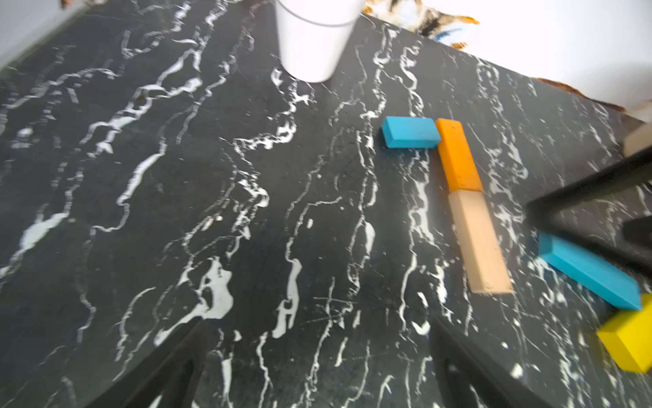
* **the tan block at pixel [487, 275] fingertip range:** 174 millimetres
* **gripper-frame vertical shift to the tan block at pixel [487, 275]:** down by 54 millimetres
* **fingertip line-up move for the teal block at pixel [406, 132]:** right by 94 millimetres, then up by 36 millimetres
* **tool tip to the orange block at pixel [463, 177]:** 218 millimetres
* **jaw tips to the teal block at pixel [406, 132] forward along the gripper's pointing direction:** 188 millimetres
